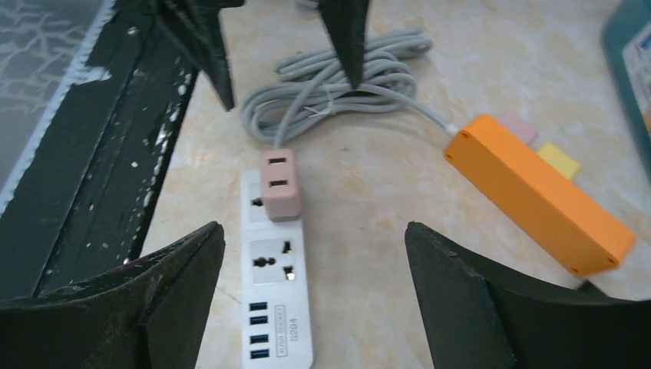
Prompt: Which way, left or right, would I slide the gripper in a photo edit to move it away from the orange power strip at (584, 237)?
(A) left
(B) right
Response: (A) left

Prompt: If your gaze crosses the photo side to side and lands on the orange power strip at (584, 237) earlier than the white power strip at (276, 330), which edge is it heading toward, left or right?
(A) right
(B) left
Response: (B) left

